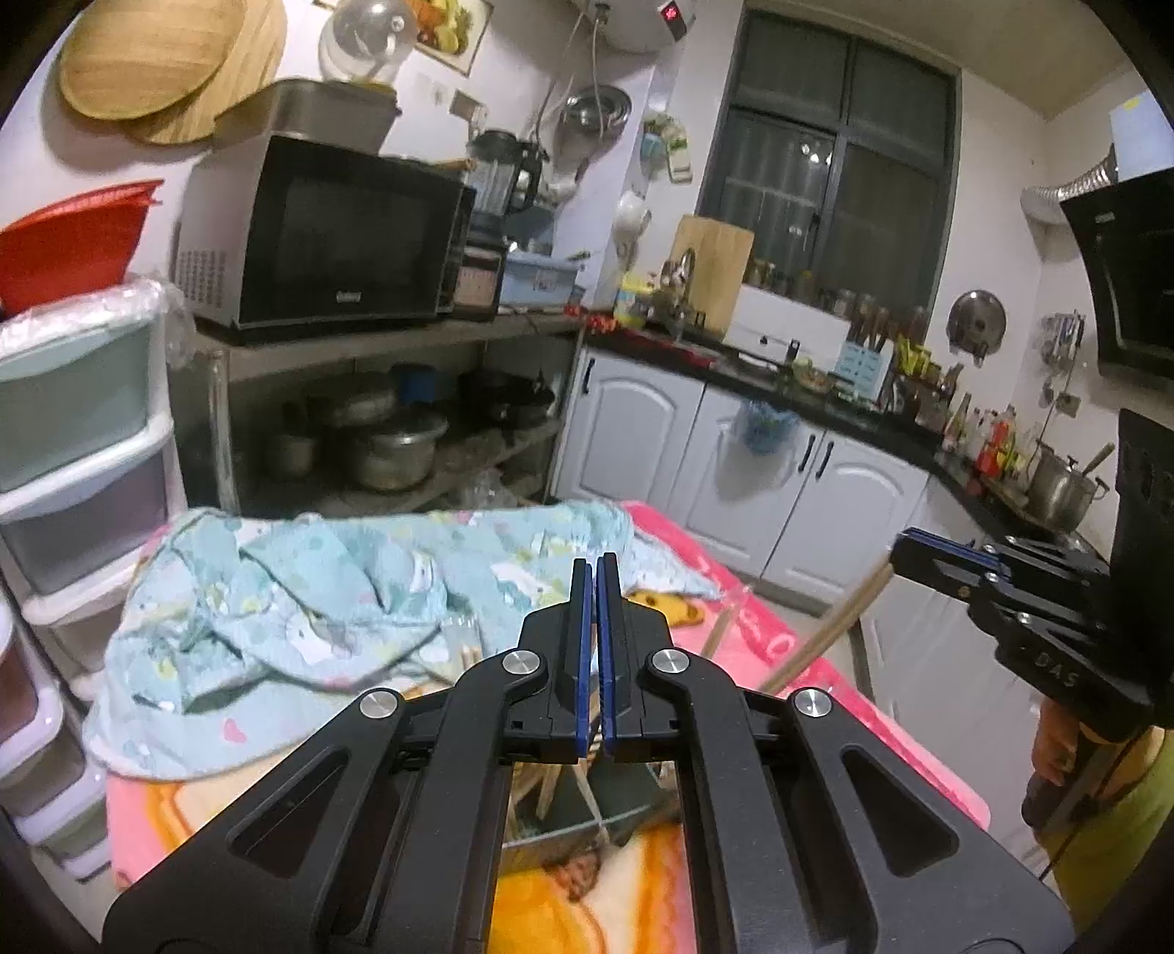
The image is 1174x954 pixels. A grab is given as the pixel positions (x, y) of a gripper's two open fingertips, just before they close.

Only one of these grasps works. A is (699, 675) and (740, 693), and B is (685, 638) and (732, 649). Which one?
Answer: B

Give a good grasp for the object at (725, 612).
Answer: [[691, 636], [729, 652]]

